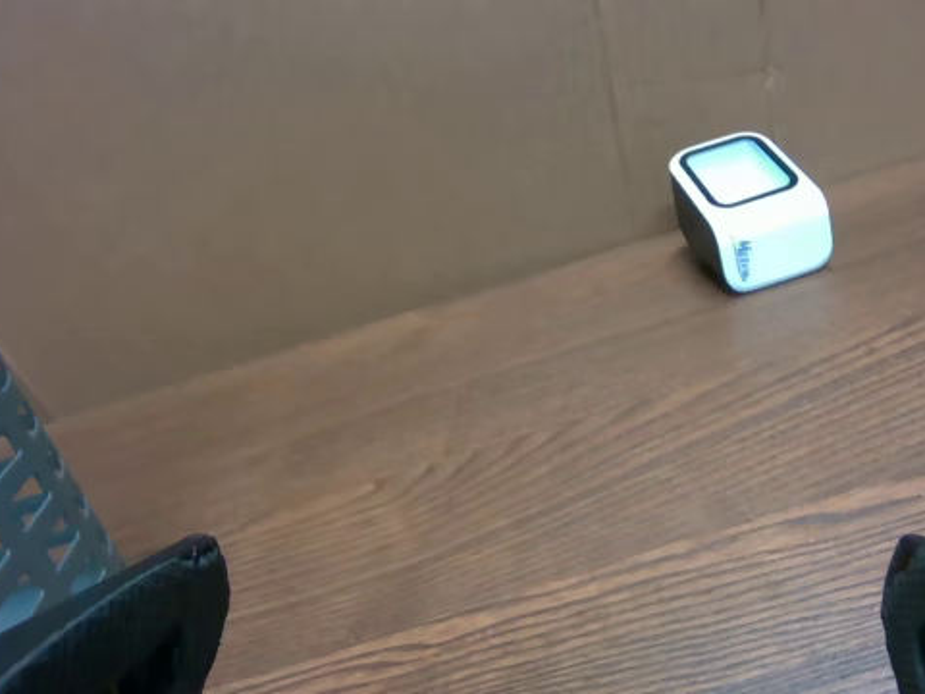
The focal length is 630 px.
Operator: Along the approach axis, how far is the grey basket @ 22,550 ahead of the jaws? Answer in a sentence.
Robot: Only counting the approach direction, the grey basket @ 22,550 is forward of the fingertip plane by 110 mm.
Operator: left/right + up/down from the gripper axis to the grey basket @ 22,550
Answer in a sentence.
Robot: To center the grey basket @ 22,550 on the tool axis, the gripper moves 202 mm left and 103 mm down.
